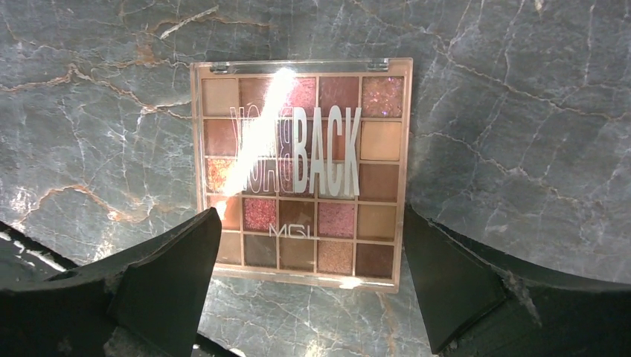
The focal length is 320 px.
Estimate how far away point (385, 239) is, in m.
0.156
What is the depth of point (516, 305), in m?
0.066
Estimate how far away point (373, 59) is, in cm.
14.5
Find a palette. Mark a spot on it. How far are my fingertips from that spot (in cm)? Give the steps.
Where the fingertips would meet: pixel (310, 215), depth ≈ 15.0 cm
Palette: pixel (300, 122), depth ≈ 15.4 cm
Forward = object depth - fingertip depth = 15.4 - 15.0 = 0.4 cm
Right of the fingertips ≈ -0.5 cm
Down from the fingertips ≈ -4.4 cm
Total distance = √(forward² + right² + down²) = √(0.4² + (-0.5)² + (-4.4)²) = 4.4 cm
